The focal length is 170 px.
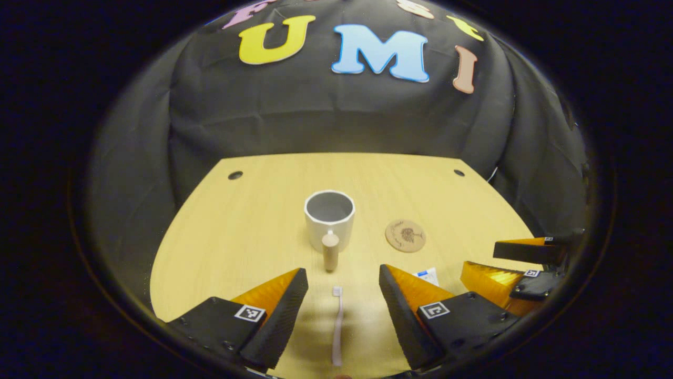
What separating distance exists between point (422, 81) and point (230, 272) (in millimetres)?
907

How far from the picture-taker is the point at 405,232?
33.4 cm

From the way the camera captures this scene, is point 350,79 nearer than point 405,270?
No

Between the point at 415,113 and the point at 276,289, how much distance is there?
76.0cm

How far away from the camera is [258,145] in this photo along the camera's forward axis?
2.046 ft

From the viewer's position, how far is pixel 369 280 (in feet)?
0.82

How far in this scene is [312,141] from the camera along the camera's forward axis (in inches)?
25.17

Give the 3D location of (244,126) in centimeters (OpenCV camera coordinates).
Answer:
(-37.7, -31.0, 56.5)

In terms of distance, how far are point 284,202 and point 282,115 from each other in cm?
40.5

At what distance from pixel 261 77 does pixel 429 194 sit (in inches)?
29.91

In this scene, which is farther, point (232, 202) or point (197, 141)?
point (197, 141)

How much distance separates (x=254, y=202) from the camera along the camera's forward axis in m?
0.40

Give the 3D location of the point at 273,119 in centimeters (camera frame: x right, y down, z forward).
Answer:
(-24.5, -32.5, 56.5)

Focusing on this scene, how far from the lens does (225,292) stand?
0.647 feet

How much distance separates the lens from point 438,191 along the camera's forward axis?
467mm

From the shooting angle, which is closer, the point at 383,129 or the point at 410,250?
the point at 410,250

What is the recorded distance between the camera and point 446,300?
6.4 centimetres
